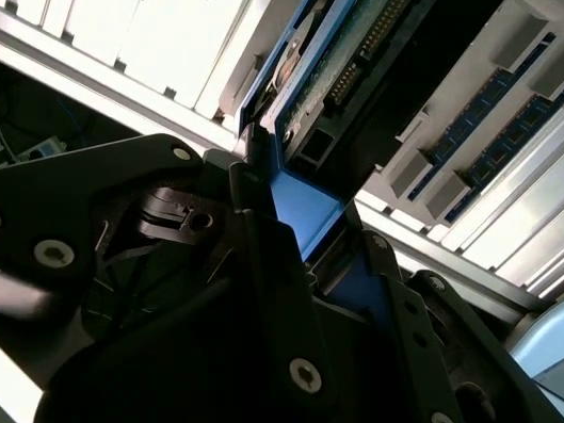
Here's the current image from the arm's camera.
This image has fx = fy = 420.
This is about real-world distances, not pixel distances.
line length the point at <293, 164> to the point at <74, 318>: 7.8 cm
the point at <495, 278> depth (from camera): 39.9 cm
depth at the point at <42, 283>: 6.1 cm
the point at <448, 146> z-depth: 30.5 cm
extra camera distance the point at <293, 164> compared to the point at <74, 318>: 6.0 cm
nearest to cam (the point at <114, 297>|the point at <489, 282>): The point at <489, 282>
